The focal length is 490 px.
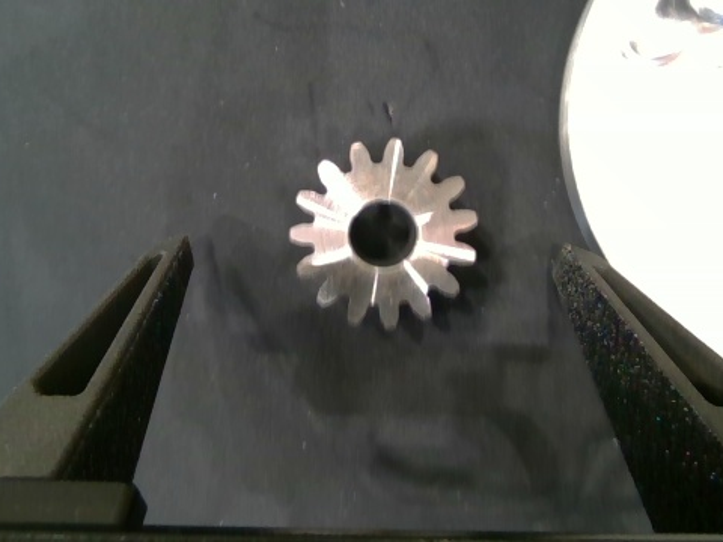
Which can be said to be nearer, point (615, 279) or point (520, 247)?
point (615, 279)

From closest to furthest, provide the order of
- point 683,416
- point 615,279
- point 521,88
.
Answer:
point 683,416, point 615,279, point 521,88

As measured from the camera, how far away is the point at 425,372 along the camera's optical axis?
14.0 cm

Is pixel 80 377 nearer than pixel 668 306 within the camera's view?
Yes

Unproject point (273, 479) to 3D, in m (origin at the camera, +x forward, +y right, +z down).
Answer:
(0.145, -0.027, 0.063)

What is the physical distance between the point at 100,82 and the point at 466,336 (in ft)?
0.401

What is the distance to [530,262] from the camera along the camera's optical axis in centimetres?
13.5

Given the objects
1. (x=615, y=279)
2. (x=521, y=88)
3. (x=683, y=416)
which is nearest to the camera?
(x=683, y=416)

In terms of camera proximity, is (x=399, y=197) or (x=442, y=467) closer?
(x=399, y=197)

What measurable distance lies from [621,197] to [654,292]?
0.086 feet

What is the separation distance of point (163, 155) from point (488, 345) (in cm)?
10.4

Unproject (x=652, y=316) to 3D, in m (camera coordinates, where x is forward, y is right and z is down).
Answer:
(0.097, 0.056, 0.009)

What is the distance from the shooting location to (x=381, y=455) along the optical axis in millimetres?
144

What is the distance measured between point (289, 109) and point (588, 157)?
7.7cm

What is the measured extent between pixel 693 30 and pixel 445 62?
2.24 inches

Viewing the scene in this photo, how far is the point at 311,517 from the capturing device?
14.7 centimetres

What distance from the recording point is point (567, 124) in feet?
0.408

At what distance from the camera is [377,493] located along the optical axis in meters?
0.146

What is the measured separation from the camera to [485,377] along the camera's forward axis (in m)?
0.140

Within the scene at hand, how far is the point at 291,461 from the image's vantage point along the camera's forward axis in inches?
5.69

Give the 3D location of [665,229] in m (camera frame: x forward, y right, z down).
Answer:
(0.127, 0.076, -0.010)

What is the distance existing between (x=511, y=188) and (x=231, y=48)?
0.272ft

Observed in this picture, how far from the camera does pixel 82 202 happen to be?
133mm
